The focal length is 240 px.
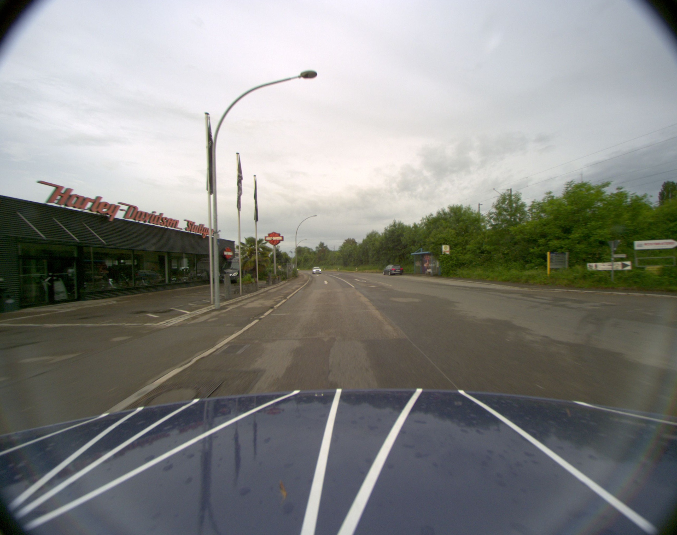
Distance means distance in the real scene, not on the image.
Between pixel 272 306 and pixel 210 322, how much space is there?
3081mm

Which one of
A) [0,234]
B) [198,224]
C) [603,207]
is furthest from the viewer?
[198,224]

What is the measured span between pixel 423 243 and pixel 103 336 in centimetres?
3216

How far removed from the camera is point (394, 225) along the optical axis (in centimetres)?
4322

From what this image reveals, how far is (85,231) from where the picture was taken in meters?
11.5

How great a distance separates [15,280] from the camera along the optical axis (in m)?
9.09

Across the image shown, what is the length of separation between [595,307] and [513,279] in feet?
35.0

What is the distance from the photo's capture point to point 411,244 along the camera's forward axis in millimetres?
37948

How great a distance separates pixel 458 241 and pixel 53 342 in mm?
28380

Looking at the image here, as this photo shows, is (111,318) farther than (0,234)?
No

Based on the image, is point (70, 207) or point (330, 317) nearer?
point (330, 317)

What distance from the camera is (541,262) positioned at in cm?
1684

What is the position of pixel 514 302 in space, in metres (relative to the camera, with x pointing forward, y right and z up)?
(9.25, 6.81, -1.26)

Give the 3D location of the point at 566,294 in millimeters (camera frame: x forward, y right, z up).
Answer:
(11685, 11149, -1170)

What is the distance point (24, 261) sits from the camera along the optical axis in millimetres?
9622

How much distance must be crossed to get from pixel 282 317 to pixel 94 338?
4.68 m

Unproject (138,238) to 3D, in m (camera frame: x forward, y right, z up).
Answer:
(14.39, -12.20, 1.90)

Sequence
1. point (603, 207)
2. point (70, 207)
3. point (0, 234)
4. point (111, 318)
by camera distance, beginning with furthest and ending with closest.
point (603, 207), point (70, 207), point (0, 234), point (111, 318)

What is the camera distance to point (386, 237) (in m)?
43.4

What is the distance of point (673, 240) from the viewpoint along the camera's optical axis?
14895 millimetres

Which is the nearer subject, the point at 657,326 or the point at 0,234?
the point at 657,326

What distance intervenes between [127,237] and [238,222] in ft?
21.5

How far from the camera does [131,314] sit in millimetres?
8700
